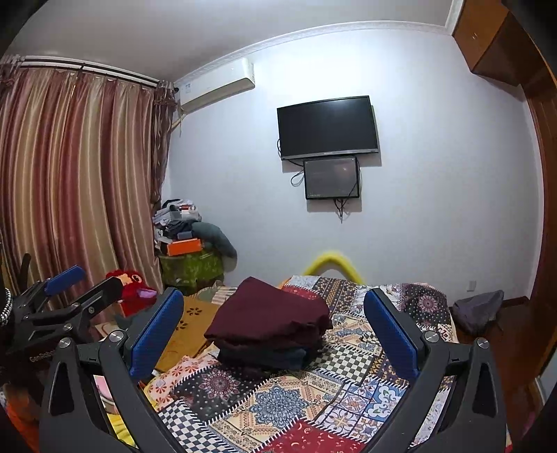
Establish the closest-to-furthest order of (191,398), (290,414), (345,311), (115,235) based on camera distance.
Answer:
(290,414) < (191,398) < (345,311) < (115,235)

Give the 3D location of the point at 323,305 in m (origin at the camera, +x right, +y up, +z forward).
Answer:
(0.121, -0.176, 0.477)

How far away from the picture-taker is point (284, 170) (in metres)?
1.622

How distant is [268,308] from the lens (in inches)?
20.41

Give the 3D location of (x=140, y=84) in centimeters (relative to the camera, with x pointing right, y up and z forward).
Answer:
(-136.7, 152.7, 153.4)

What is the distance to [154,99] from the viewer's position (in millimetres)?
1728

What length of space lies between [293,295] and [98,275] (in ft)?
5.158

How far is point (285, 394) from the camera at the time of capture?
38.5cm

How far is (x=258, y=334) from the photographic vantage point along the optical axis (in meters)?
0.433

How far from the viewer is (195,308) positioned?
971 millimetres

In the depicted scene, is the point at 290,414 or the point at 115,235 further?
the point at 115,235

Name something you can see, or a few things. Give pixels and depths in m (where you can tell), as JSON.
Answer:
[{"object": "grey bag", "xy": [479, 310]}, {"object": "folded dark blue garment", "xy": [265, 357], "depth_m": 0.452}, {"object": "folded maroon garment", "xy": [272, 314], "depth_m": 0.494}, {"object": "orange-yellow cloth", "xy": [190, 324], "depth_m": 0.837}]

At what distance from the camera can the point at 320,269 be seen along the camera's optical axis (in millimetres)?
1609

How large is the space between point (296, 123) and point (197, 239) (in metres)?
1.158

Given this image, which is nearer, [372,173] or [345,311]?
[345,311]

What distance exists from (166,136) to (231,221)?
120.5 cm

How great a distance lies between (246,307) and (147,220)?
5.137ft

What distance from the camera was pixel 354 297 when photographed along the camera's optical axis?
780 millimetres
